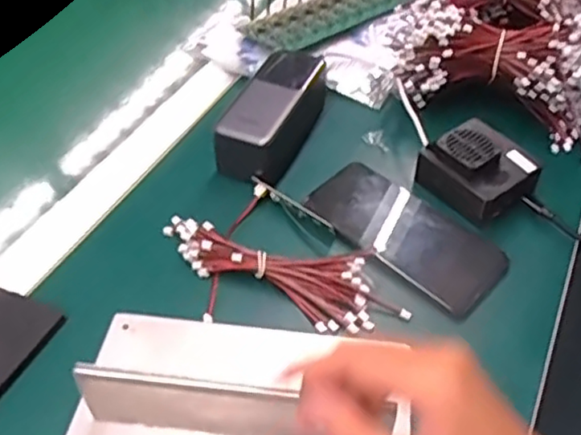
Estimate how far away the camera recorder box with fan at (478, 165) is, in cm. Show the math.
Endpoints: (445, 132), (531, 194)
Physical size ≈ 8.7 cm
Apparent size = sqrt((531 - 445)^2 + (194 - 132)^2) = 106 px
Focal length ≈ 640 px
Distance = focal length * physical size / apparent size = 640 * 8.7 / 106 = 52.5 cm
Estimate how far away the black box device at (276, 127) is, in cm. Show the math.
Endpoints: (310, 54), (232, 178)
Physical size ≈ 13.1 cm
Apparent size = sqrt((310 - 232)^2 + (178 - 54)^2) = 146 px
Distance = focal length * physical size / apparent size = 640 * 13.1 / 146 = 57.4 cm
